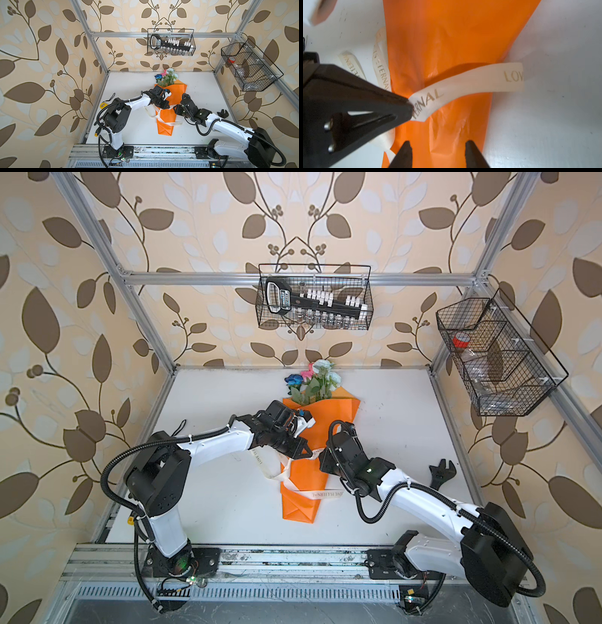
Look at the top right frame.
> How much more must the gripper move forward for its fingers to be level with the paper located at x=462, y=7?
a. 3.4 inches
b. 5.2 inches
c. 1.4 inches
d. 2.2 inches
a.
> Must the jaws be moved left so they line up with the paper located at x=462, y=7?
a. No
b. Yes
a.
